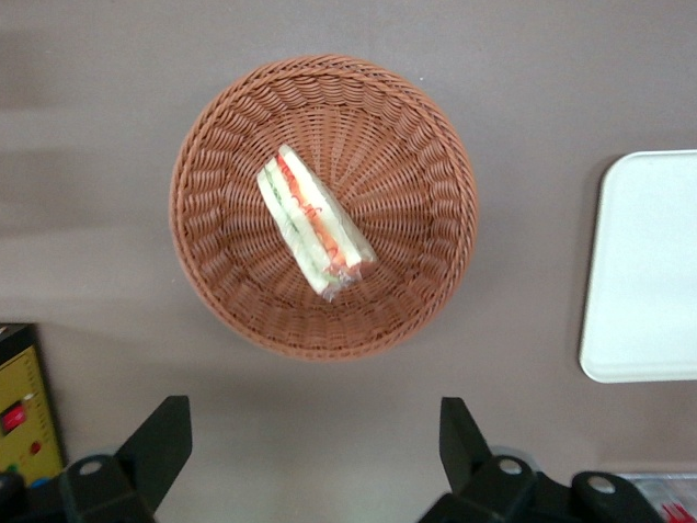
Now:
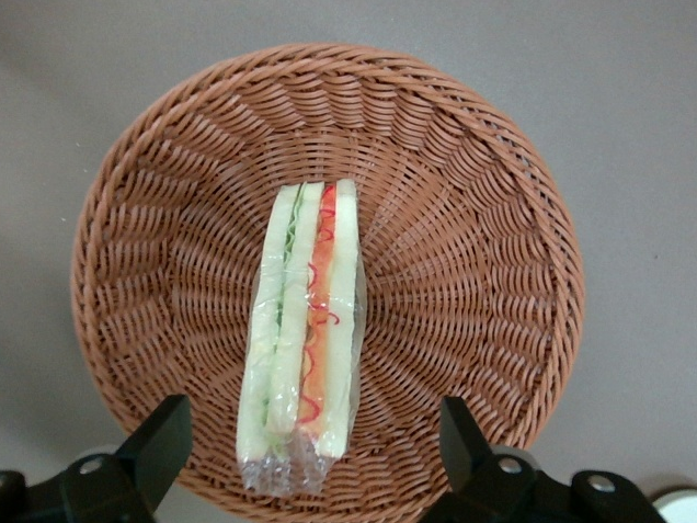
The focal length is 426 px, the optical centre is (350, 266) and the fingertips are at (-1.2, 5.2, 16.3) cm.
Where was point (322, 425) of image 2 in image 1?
[342, 252]
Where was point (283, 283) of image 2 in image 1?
[286, 213]
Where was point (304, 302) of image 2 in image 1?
[301, 213]
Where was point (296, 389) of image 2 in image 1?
[322, 248]
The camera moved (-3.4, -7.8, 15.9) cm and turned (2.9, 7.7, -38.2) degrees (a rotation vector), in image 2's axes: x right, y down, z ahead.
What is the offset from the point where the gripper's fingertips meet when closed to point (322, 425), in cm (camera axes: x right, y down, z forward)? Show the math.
Match in image 1: (342, 252)
Lens distortion: small
Without the rotation = (342, 252) rotated by (-2.9, -7.7, 38.2) degrees = (292, 251)
Shift in y = 251 - 425 = -174 px
Pixels from centre = 251 - 266 = -15 px
Depth = (focal length * move down - pixels from centre * move ahead) / shift = (426 * (-7.8) - (-15) * 15.9) / (-174) = (-3322.8 - (-238.5)) / (-174) = -3084.3 / (-174) = 17.7 cm
Right of the camera = (x - centre x) * depth / focal length = (322 - 350) * 17.7 / 426 = -1.2 cm
Down from the camera = (y - centre y) * depth / focal length = (425 - 266) * 17.7 / 426 = 6.6 cm
Offset = (right, down, depth) - fingertips = (-1.2, 6.6, 17.7) - (-1.2, 5.2, 16.3) = (0.0, 1.4, 1.4) cm
If I closed now, would that point be between the fingertips? maybe
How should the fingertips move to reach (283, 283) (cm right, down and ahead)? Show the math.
Match in image 1: (286, 213)
Lens distortion: small
Without the rotation = (286, 213) rotated by (-2.9, -7.7, 38.2) degrees = (272, 185)
Shift in y = 185 - 283 = -98 px
Pixels from centre = 185 - 266 = -81 px
Depth = (focal length * move down - pixels from centre * move ahead) / shift = (426 * (-7.8) - (-81) * 15.9) / (-98) = (-3322.8 - (-1287.9)) / (-98) = -2034.9 / (-98) = 20.8 cm
Right of the camera = (x - centre x) * depth / focal length = (283 - 350) * 20.8 / 426 = -3.3 cm
Down from the camera = (y - centre y) * depth / focal length = (283 - 266) * 20.8 / 426 = 0.8 cm
Offset = (right, down, depth) - fingertips = (-3.3, 0.8, 20.8) - (-1.2, 5.2, 16.3) = (-2.1, -4.4, 4.5) cm
If I closed now, would that point be between the fingertips? no
